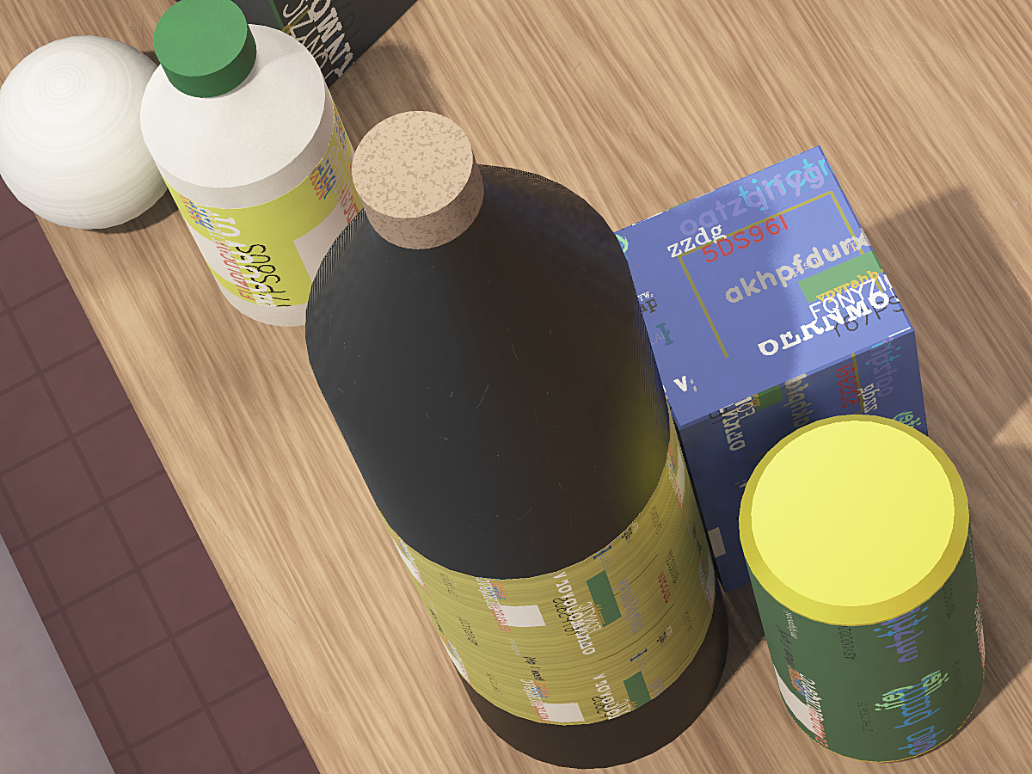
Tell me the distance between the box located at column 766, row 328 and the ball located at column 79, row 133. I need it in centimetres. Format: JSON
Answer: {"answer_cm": 27.2}
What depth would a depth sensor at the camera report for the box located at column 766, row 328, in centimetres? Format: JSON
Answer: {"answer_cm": 101.8}
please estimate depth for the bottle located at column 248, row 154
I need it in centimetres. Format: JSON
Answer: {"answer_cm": 109.6}
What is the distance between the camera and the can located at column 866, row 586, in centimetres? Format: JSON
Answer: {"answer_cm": 98.0}
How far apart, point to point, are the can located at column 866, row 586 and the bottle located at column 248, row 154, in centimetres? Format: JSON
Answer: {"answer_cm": 25.3}
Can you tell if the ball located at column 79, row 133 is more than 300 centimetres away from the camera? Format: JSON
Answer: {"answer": false}
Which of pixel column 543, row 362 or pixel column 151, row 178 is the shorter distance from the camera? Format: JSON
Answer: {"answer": "pixel column 543, row 362"}
